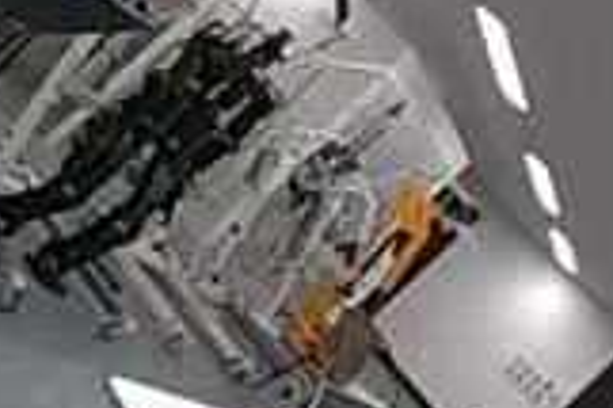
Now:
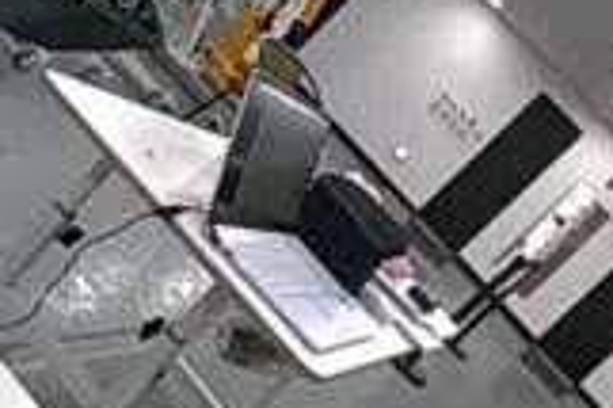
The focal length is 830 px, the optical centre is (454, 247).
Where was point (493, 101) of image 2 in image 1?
[569, 363]
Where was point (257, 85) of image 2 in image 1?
[326, 388]
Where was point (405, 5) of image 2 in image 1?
[481, 270]
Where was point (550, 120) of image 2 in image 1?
out of view
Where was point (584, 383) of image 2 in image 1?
out of view
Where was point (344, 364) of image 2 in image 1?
out of view
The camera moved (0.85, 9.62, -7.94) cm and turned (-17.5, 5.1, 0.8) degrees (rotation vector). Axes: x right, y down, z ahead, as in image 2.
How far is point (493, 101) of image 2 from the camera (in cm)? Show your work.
Same point in image 1: (569, 363)
Lens distortion: small
Corrected for the turn = (569, 363) rotated by (17.5, -5.1, -0.8) degrees = (494, 106)
Disparity in y = 106 - 101 = 5 px, too small to triangulate
Estimated depth ≈ 834.7 cm
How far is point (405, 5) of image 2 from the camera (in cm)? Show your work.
Same point in image 1: (481, 270)
Lens distortion: small
Corrected for the turn = (481, 270) rotated by (17.5, -5.1, -0.8) degrees = (405, 10)
Disparity in y = 10 - 5 = 5 px, too small to triangulate
Estimated depth ≈ 818.6 cm
